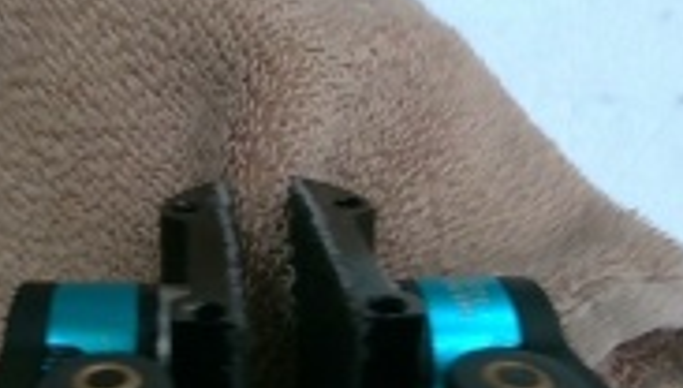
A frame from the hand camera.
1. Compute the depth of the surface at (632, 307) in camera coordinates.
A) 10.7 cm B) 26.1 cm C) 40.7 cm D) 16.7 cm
A
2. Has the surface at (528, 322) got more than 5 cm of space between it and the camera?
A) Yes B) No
A
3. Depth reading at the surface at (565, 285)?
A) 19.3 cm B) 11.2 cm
B
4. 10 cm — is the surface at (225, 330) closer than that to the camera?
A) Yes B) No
A
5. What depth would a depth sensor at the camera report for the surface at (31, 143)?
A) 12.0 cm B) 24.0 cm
A
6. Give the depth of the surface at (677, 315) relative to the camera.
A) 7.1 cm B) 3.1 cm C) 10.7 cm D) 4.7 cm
C
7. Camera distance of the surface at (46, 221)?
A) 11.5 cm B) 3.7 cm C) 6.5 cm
A
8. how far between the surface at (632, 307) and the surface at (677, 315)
0.5 cm.
